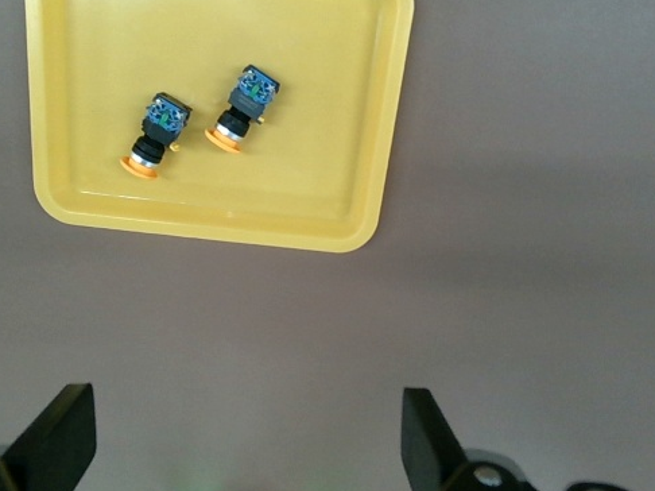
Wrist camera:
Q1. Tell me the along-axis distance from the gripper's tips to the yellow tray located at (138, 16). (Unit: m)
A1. ~0.339 m

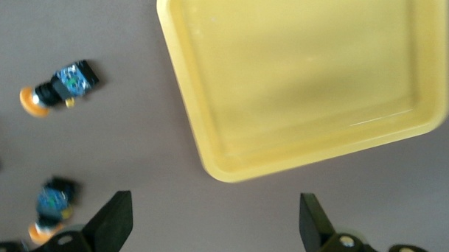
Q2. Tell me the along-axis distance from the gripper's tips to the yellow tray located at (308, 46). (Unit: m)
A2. ~0.213 m

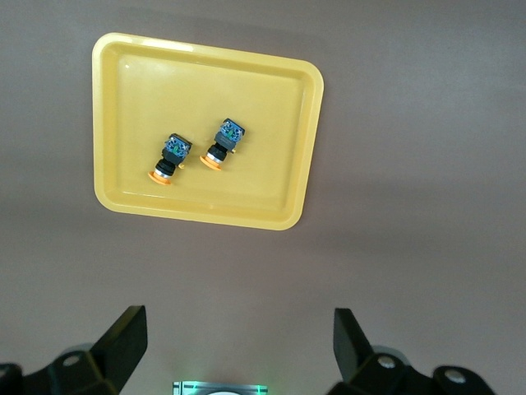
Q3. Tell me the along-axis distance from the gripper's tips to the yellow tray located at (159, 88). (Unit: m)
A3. ~0.348 m

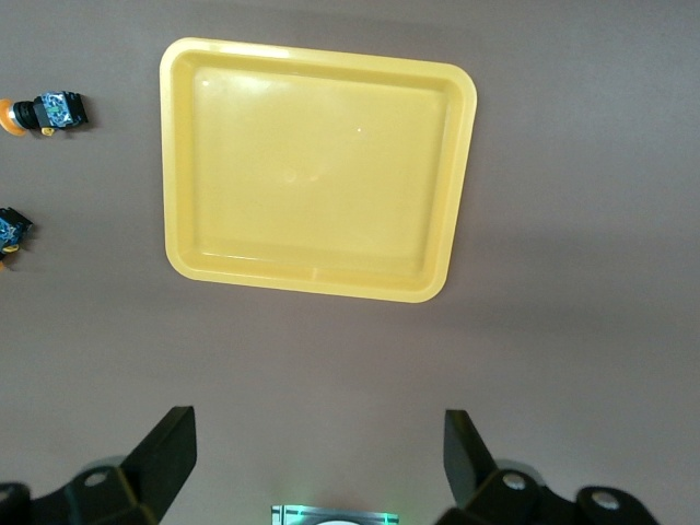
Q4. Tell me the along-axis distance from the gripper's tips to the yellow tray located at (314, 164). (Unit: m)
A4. ~0.345 m

